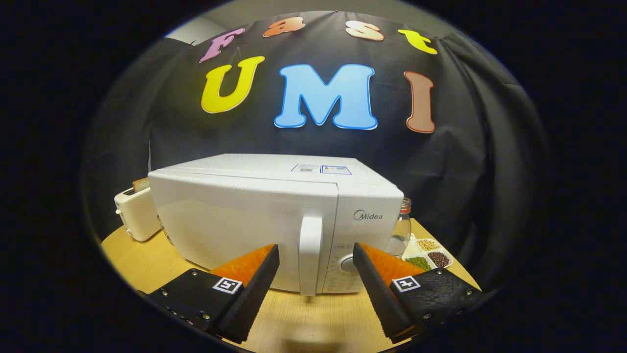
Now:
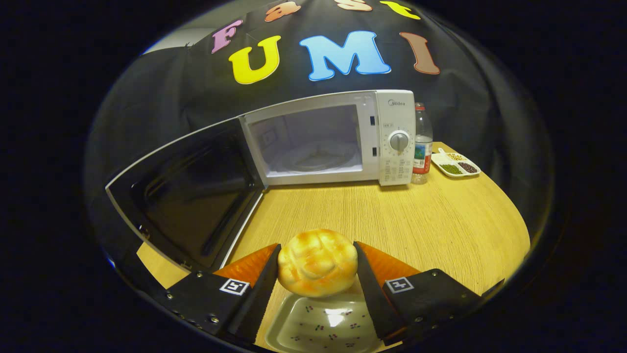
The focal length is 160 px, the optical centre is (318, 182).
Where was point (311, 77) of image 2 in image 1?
[277, 122]
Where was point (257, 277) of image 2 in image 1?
on the gripper
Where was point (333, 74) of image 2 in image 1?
[304, 122]
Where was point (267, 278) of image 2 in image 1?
on the gripper
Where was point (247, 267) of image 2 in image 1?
on the gripper
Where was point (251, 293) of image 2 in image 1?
on the gripper
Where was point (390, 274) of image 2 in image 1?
on the gripper
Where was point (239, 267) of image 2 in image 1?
on the gripper
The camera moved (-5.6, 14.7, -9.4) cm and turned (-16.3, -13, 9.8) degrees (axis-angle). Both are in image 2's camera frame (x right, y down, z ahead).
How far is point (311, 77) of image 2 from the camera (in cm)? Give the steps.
Match in image 1: (277, 122)
Lens distortion: too large to triangulate
Depth ≈ 53.2 cm
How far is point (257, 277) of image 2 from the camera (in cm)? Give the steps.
Match in image 1: it moves with the camera, so can't triangulate
Depth ≈ 8.1 cm
